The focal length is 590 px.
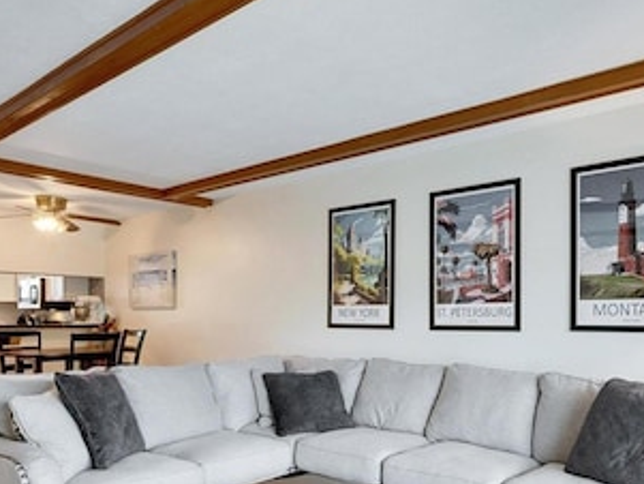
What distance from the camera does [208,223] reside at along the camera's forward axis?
607 cm

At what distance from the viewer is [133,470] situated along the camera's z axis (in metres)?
2.77

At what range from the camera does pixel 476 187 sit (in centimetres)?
393

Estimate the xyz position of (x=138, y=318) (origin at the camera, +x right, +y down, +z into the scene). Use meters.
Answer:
(-2.11, 0.91, 6.88)

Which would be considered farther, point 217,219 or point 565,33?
point 217,219

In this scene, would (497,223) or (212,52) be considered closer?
(212,52)

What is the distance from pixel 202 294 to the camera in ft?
19.9

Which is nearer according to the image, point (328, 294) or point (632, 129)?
point (632, 129)

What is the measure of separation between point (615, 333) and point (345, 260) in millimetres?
2138

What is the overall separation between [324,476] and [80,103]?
2466 millimetres

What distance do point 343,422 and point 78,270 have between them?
15.5 feet

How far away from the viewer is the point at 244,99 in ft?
11.1

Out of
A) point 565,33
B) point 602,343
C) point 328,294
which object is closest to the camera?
point 565,33

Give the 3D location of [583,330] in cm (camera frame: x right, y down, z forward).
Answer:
(155, 53, 334)

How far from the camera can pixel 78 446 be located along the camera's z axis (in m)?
2.84

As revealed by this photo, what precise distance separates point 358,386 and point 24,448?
2.08m

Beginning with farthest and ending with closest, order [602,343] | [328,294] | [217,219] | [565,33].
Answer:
[217,219] > [328,294] > [602,343] > [565,33]

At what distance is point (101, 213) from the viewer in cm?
669

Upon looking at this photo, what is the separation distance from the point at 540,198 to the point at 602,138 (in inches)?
18.9

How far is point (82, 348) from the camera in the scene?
17.5 ft

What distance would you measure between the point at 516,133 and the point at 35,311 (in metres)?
5.74

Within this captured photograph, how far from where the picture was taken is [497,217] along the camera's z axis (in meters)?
3.79

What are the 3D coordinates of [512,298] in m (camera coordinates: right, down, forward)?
(1.23, 0.37, 3.66)
